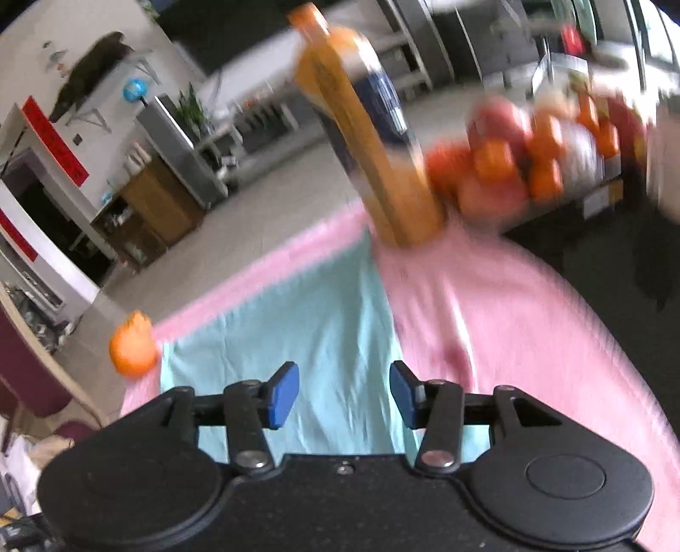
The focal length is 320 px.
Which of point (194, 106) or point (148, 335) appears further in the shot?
point (194, 106)

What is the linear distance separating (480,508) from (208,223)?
2.310 meters

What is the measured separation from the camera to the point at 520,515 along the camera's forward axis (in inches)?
1.44

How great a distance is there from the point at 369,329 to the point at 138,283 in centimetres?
247.7

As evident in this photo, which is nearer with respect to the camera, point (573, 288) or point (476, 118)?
point (573, 288)

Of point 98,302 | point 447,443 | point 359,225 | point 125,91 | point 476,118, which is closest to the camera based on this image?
point 447,443

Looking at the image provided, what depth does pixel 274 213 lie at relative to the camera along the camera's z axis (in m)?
1.605

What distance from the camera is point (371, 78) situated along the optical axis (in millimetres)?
238

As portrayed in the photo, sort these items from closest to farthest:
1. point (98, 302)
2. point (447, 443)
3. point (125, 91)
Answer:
point (447, 443), point (125, 91), point (98, 302)

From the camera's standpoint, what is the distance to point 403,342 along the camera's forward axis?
0.969ft

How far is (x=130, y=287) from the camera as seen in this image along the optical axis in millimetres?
2190

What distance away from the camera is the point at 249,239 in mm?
1549

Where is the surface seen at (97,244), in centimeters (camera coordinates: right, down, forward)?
(-301.5, -58.4, 291.1)

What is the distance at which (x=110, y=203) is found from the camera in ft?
5.931

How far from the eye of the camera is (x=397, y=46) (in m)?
1.581

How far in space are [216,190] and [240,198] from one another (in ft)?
0.778

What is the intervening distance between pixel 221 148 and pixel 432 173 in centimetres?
211.6

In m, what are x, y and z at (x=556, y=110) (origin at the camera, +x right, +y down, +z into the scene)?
(0.251, -0.219, 0.268)

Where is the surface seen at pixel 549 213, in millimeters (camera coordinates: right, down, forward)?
(224, -88, 288)

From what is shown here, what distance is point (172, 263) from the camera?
193.8 cm

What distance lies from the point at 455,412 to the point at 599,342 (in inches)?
8.66

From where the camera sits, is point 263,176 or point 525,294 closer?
point 525,294

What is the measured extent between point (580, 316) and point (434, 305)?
0.472 ft
